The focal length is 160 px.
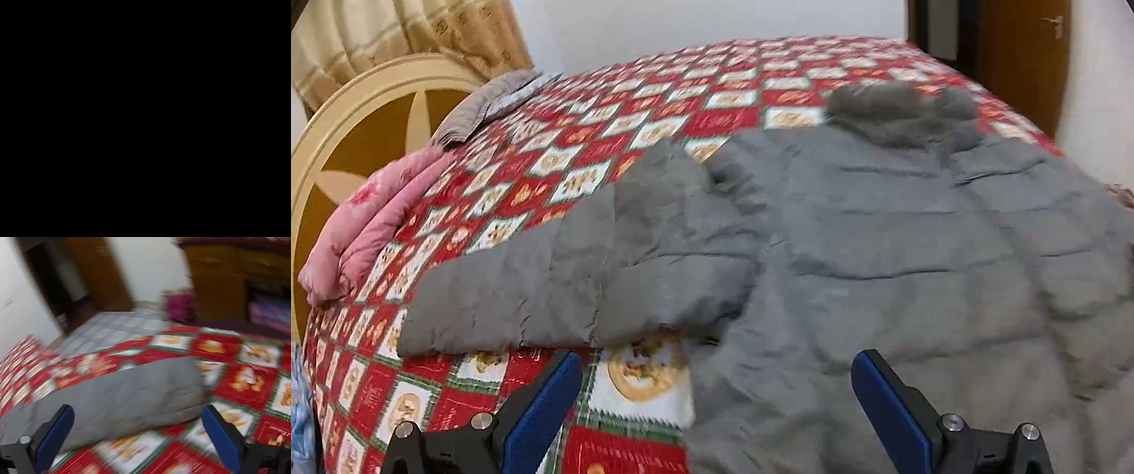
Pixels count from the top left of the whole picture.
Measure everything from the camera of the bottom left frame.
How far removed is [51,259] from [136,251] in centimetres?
268.5

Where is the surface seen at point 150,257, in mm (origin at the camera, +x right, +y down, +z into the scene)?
(63, -1031, 1428)

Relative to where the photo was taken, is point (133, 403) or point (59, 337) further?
point (59, 337)

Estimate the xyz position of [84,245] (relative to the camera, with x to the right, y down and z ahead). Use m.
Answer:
(-0.816, -1.541, 1.670)

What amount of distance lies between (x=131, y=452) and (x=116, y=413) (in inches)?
2.18

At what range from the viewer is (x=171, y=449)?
16.0 cm

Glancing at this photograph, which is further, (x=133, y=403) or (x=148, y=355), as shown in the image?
(x=148, y=355)

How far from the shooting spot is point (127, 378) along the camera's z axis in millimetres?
230

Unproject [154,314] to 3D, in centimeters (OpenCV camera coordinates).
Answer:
(10.5, -46.6, 174.0)

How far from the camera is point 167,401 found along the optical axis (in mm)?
185

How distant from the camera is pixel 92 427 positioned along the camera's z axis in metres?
0.189

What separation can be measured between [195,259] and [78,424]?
0.826 meters

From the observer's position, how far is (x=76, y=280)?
345.0cm

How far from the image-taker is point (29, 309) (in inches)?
66.52

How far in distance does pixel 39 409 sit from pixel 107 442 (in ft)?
0.543

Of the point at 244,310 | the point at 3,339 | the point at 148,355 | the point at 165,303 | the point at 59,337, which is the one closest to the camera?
the point at 148,355

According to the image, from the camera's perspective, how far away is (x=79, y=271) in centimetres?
217.3

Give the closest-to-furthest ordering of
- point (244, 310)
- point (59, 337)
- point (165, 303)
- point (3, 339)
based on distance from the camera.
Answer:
point (244, 310) → point (165, 303) → point (3, 339) → point (59, 337)

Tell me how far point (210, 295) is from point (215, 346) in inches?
24.83

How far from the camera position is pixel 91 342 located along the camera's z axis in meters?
1.727

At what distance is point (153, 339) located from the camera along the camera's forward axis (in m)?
0.318

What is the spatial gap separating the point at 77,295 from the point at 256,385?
4.254m
